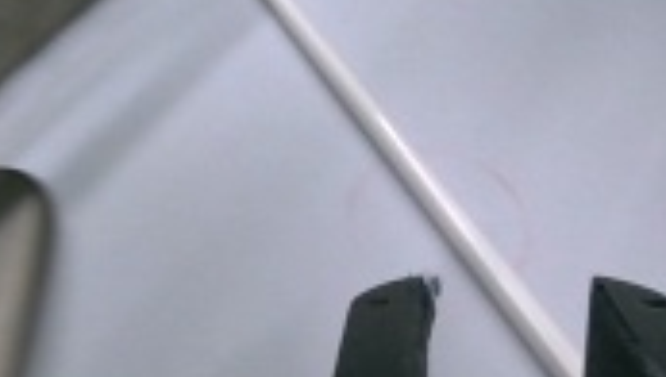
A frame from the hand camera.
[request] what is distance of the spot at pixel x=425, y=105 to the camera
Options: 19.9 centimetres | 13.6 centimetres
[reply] 19.9 centimetres
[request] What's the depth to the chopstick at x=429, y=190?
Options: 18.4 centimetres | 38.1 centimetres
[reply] 18.4 centimetres
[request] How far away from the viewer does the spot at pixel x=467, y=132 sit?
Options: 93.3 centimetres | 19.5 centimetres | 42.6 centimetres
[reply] 19.5 centimetres
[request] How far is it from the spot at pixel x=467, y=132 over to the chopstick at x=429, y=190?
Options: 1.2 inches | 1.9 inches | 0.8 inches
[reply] 0.8 inches
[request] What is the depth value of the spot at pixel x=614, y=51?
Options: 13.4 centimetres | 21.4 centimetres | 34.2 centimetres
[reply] 21.4 centimetres
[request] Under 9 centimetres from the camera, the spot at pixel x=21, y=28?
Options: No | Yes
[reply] No
